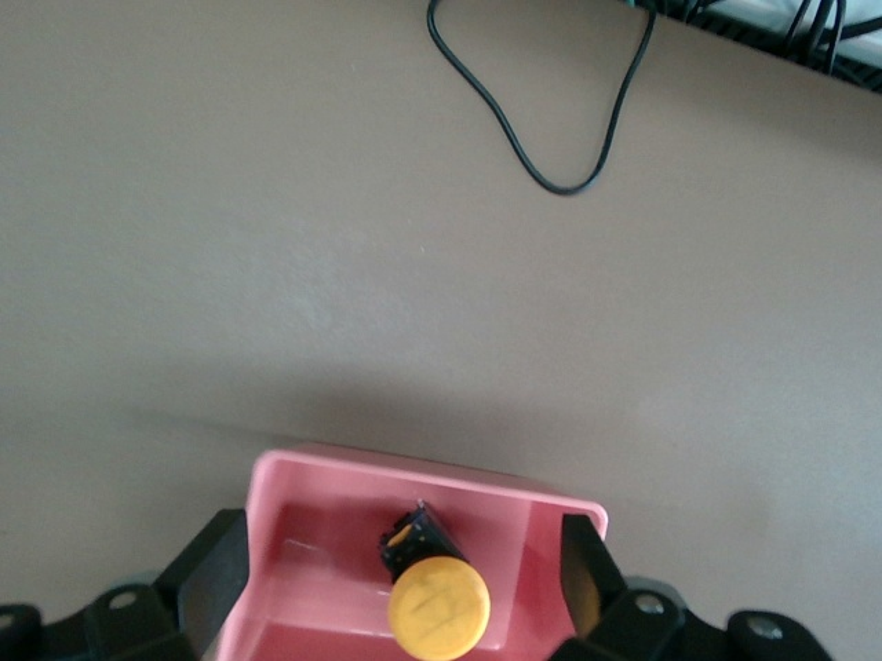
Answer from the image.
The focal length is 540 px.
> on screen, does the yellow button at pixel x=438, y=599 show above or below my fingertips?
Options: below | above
below
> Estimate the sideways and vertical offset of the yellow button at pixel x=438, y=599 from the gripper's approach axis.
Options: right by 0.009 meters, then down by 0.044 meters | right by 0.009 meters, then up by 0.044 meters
right by 0.009 meters, then down by 0.044 meters
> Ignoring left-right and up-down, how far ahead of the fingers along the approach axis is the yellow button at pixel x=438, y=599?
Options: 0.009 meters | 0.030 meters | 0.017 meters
0.030 meters
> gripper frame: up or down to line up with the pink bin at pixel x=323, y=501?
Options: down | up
down
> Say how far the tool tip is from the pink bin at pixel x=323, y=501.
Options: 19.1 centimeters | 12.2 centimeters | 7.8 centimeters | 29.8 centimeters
12.2 centimeters
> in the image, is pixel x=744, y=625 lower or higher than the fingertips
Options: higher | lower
lower
